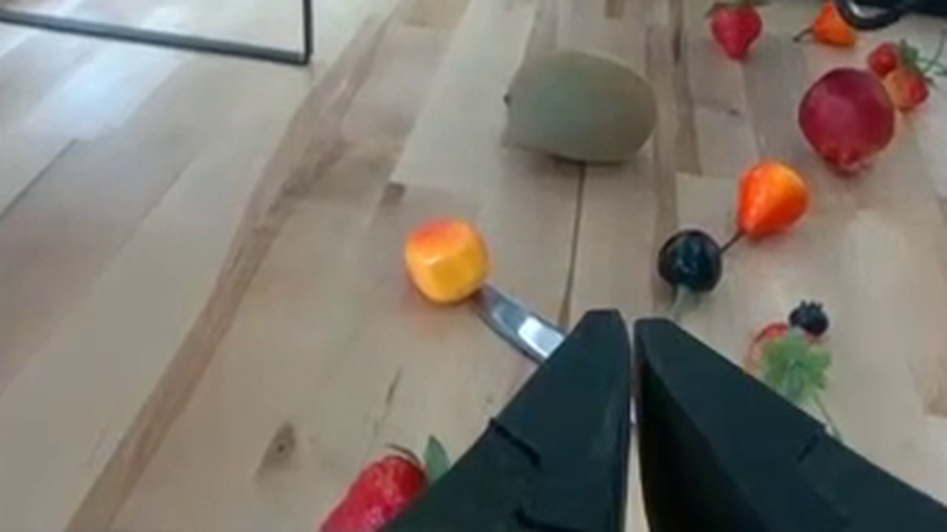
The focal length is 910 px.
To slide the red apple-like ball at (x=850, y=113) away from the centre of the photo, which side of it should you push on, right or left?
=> left
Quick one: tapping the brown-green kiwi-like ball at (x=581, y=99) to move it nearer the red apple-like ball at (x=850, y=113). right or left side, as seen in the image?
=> left
